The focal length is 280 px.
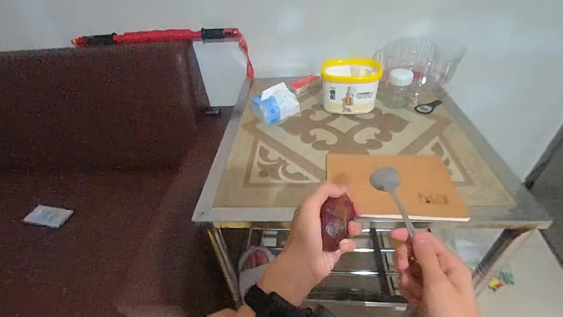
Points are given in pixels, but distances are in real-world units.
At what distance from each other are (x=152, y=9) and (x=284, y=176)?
126.0 centimetres

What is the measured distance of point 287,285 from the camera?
1.046ft

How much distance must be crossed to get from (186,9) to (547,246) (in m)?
1.987

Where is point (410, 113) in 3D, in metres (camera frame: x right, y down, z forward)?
(0.365, -0.127, 0.792)

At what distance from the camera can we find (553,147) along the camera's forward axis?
1.134 metres

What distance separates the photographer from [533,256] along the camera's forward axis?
124.0cm

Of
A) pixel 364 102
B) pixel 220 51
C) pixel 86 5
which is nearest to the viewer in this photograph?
pixel 364 102

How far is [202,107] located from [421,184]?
2.523ft

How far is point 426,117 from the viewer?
0.767m

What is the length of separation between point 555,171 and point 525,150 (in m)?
0.154

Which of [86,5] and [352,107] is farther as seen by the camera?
[86,5]

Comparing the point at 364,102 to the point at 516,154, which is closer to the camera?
the point at 364,102

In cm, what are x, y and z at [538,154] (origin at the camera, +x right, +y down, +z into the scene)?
(110.8, -1.6, 120.4)

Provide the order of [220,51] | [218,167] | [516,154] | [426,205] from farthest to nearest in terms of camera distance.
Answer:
[516,154] > [220,51] > [218,167] > [426,205]

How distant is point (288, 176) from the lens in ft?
2.077

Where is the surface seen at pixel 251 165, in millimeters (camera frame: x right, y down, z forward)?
(-71, 17, 668)

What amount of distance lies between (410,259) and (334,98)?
51.8cm

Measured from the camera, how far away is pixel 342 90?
2.471 feet

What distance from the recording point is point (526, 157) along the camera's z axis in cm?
125.4

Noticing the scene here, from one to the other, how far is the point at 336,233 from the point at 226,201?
0.992ft

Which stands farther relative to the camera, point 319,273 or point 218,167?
point 218,167

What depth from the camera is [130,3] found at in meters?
1.303

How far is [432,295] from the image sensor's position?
0.965 ft
